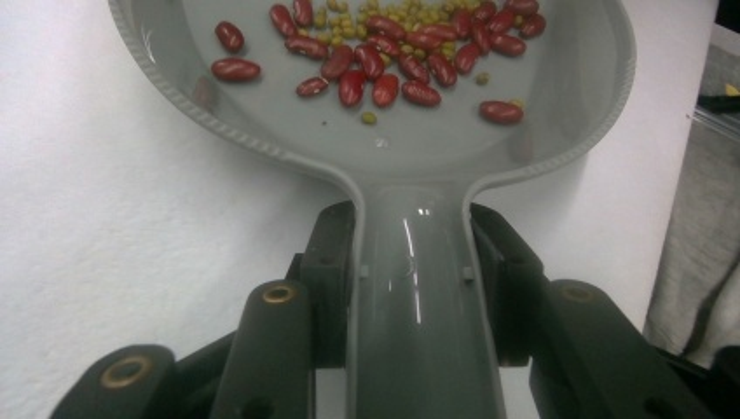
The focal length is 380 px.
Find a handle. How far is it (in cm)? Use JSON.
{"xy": [423, 369], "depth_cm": 6.8}
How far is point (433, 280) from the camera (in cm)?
7.7
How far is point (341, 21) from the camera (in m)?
0.15
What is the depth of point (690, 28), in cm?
20.2
